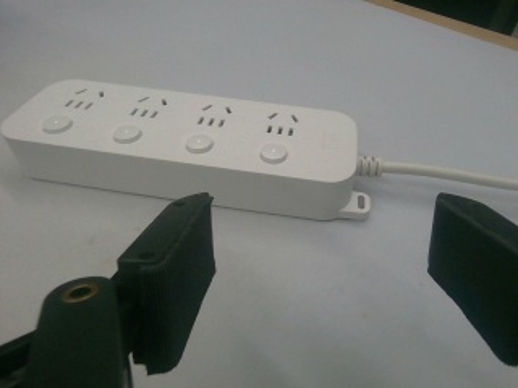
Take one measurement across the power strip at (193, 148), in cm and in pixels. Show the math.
Physical size ≈ 20.2 cm
Opposite edges: (4, 124), (355, 169)
Size in pixels = √((355 - 4)² + (169 - 124)²) = 354 px
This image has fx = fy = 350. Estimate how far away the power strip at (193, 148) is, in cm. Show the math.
Depth = focal length × physical size / size in pixels = 350 × 20.2 / 354 = 20.0 cm
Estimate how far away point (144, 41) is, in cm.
35.6
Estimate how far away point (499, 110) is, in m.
0.303
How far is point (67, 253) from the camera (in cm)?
18.0
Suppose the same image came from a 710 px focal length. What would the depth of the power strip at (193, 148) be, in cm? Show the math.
Depth = focal length × physical size / size in pixels = 710 × 20.2 / 354 = 40.5 cm
